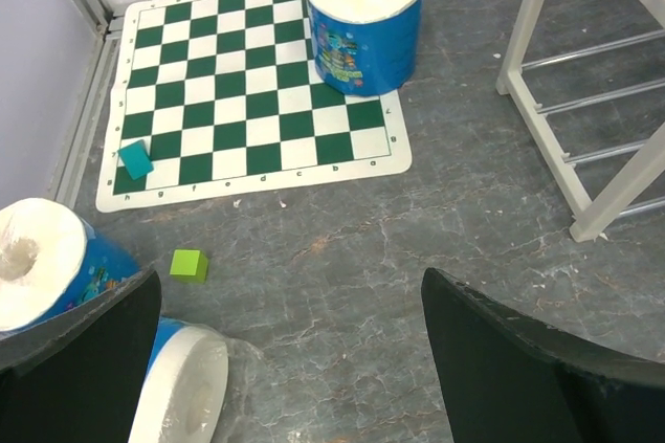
left or right of the jaws: the blue-wrapped paper towel roll at (366, 4)
=> right
By how much should the gripper move forward to bring its tips level with the small green cube at (190, 260)? [centimeters] Digits only.
=> 15.7
quick check: the small green cube at (190, 260) left or right of the tool tip
=> left
Would moving the gripper 20 cm in its pointing direction leave it still before the blue-wrapped paper towel roll at (366, 4)?
=> yes
